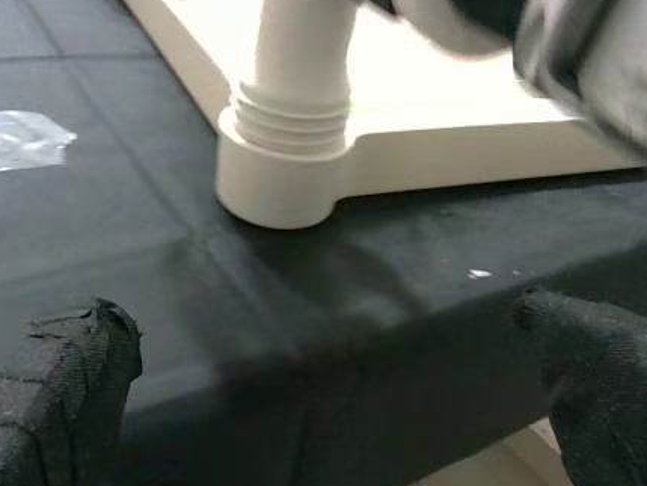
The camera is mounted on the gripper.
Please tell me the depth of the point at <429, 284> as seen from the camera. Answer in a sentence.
The point at <429, 284> appears at a camera distance of 249 mm.

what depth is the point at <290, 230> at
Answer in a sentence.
Relative to the camera, the point at <290, 230> sits at a depth of 262 mm.

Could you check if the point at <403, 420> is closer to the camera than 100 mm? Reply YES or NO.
NO

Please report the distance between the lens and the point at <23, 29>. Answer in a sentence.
The point at <23, 29> is at a depth of 397 mm.

